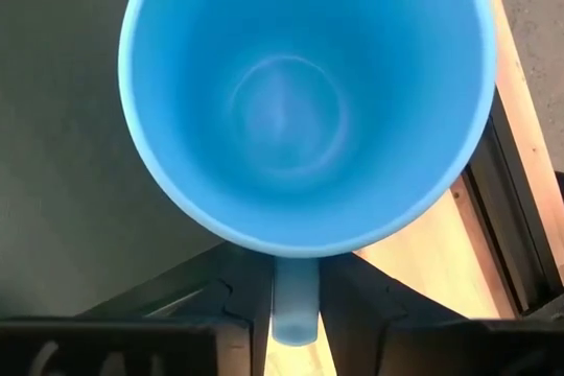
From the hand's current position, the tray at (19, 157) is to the left.
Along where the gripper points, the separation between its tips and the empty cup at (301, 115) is 2 inches.
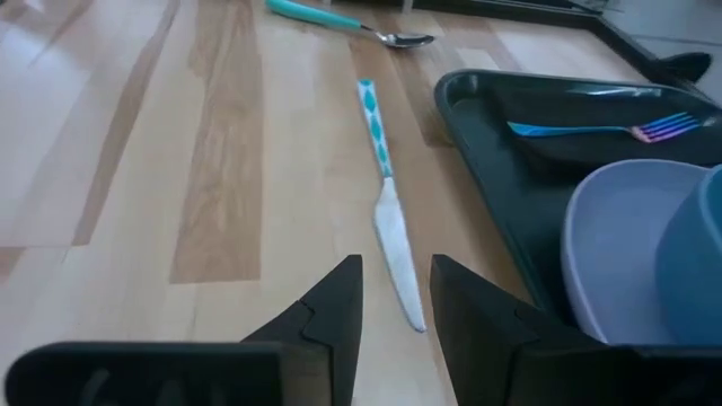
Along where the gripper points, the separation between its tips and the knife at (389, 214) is 5 inches.
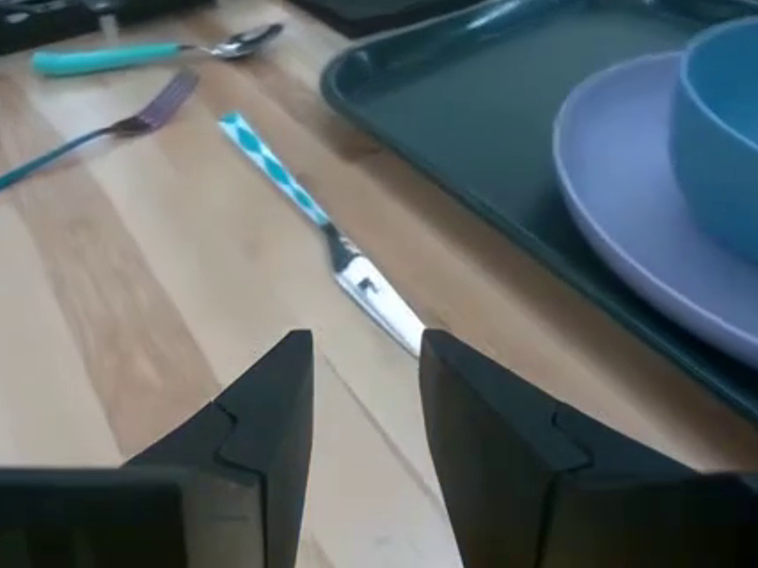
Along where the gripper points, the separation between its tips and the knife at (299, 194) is 8 inches.
